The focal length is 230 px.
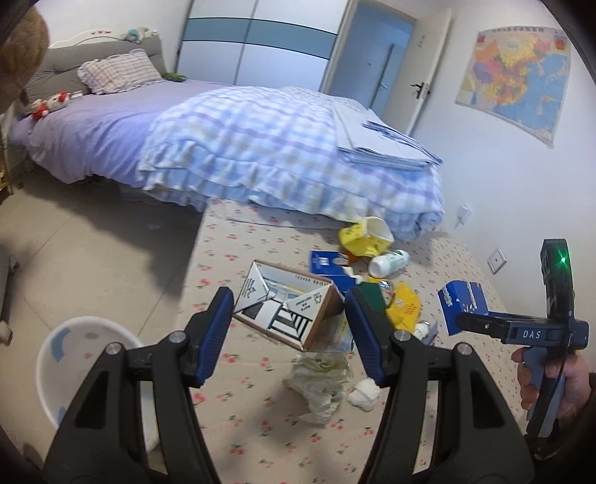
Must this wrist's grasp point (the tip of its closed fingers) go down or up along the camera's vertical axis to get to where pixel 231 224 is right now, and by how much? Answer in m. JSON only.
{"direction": "up", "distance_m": 0.052}

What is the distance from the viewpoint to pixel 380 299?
12.38 inches

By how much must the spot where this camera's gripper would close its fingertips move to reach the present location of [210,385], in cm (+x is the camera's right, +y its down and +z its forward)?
(-8.3, 12.5, 6.4)

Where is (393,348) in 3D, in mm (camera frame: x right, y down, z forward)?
(38, 41, 69)

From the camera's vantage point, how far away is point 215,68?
1.882 m

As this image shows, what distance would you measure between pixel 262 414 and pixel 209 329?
0.184 meters

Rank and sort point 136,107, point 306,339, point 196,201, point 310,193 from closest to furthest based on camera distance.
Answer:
point 306,339 → point 310,193 → point 196,201 → point 136,107

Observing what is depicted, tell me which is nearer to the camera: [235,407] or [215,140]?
[235,407]

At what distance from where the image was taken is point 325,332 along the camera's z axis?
10.4 centimetres

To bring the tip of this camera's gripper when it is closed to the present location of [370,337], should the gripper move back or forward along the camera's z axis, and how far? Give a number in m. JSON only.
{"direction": "back", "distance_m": 0.053}

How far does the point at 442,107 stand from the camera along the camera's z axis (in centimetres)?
135.4

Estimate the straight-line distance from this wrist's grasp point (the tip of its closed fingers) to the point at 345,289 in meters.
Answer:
0.183

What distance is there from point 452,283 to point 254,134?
41.6 centimetres

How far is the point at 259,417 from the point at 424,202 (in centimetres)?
45.4

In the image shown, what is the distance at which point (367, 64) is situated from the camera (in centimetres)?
296.2

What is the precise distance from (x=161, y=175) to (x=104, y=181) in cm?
73.7

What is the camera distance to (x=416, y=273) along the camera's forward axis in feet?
1.419

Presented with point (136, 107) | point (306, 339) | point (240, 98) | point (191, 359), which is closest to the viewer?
point (191, 359)

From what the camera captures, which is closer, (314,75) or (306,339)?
(306,339)

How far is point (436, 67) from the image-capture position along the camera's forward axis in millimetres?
1407

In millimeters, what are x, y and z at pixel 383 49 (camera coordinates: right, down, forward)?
(1628, -3181, 2717)

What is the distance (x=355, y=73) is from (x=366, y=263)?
4013mm

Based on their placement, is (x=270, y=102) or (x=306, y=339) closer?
(x=306, y=339)

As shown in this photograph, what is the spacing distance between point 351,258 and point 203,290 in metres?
0.251

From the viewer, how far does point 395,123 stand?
2072 millimetres

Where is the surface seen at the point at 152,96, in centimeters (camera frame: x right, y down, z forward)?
(-71.7, -72.7, 88.8)

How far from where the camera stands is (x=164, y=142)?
16.19 inches
